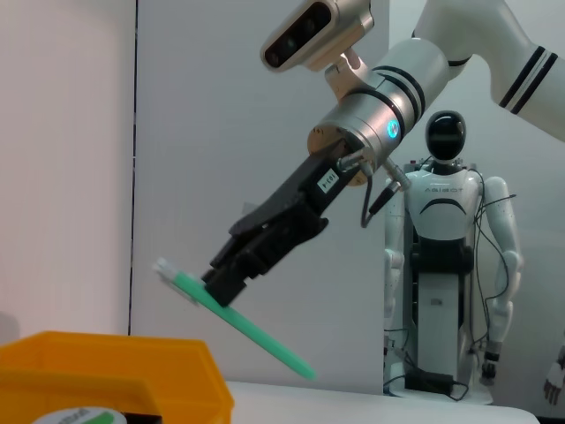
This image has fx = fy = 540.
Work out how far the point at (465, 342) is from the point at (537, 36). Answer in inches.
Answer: Straight line: 54.0 in.
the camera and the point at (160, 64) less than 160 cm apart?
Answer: yes
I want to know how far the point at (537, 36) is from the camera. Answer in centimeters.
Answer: Somewhere near 238.3 cm.
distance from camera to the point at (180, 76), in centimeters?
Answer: Depth: 84.3 cm.
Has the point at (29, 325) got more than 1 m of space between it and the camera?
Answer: no
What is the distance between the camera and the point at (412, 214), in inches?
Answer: Its depth is about 89.0 in.
